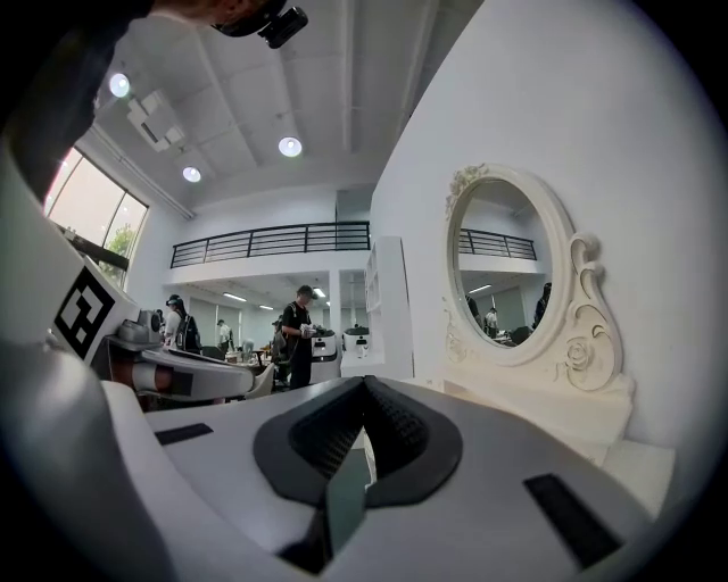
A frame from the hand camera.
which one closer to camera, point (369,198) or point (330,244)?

point (330,244)

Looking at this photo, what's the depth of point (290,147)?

roughly 10.2 feet

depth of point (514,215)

roughly 1.3 feet

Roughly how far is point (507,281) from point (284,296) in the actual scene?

roughly 17.4 feet

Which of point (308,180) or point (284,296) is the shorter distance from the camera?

point (308,180)

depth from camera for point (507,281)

roughly 1.5 feet

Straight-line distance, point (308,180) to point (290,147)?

roughly 3.6 feet

